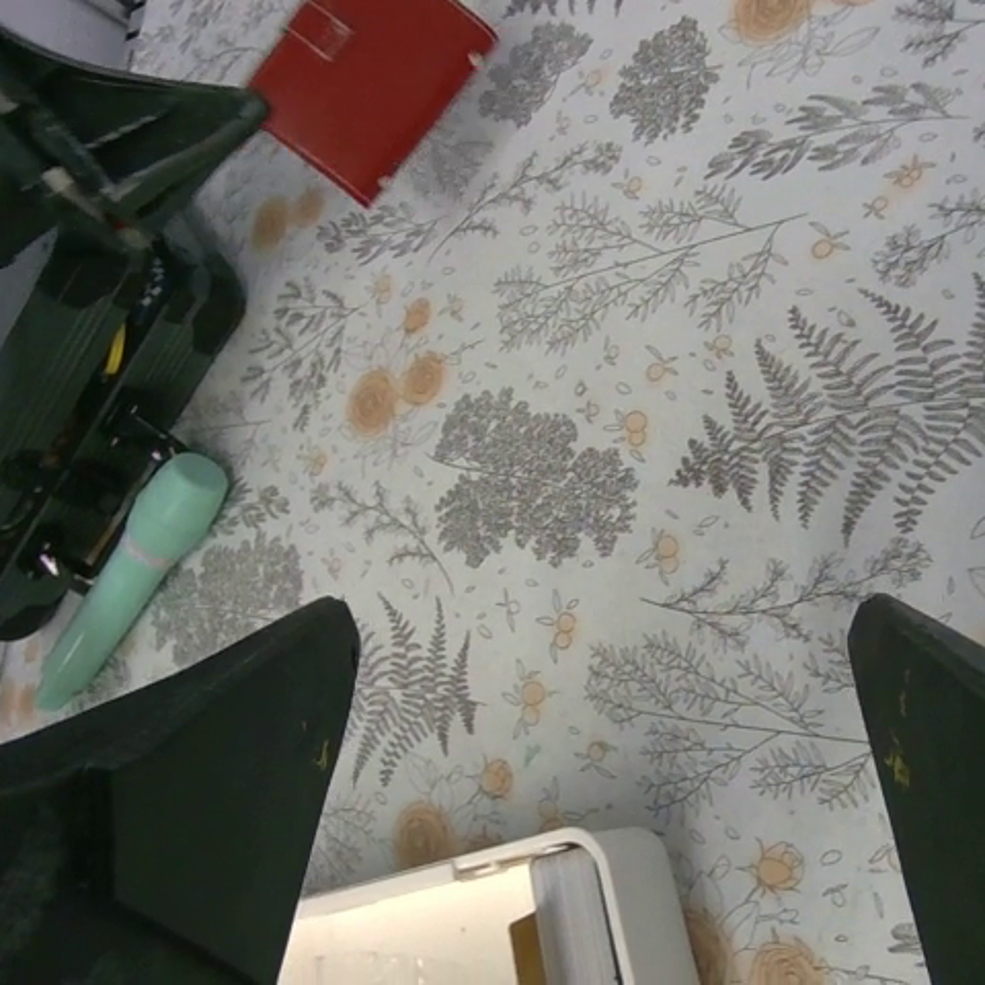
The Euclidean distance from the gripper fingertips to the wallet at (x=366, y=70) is 0.36 m.
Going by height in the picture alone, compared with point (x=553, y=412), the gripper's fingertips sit lower.
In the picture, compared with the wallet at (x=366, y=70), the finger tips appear lower.
